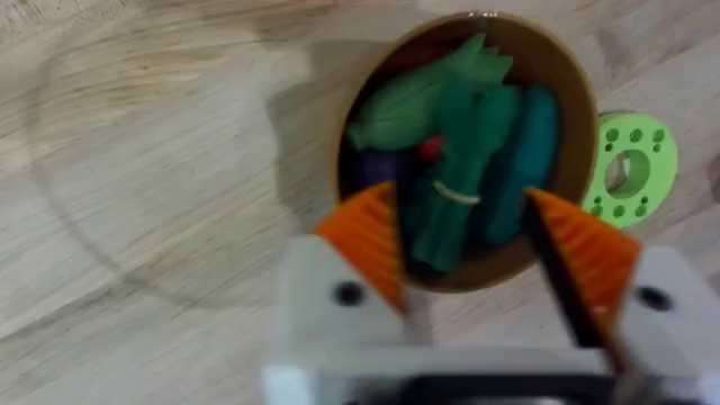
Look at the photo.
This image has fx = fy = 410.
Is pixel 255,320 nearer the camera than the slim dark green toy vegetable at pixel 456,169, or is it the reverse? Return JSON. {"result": "slim dark green toy vegetable at pixel 456,169"}
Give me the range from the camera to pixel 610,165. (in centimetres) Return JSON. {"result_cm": 31.2}
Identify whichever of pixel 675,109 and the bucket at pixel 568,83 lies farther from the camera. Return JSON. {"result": "pixel 675,109"}
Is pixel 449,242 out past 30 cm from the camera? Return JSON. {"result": false}
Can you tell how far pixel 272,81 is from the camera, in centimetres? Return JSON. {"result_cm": 27.8}
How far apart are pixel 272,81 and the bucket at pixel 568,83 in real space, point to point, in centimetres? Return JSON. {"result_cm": 18.2}
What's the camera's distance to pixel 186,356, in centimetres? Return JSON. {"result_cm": 30.1}
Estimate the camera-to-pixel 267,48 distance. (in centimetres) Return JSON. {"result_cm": 27.4}
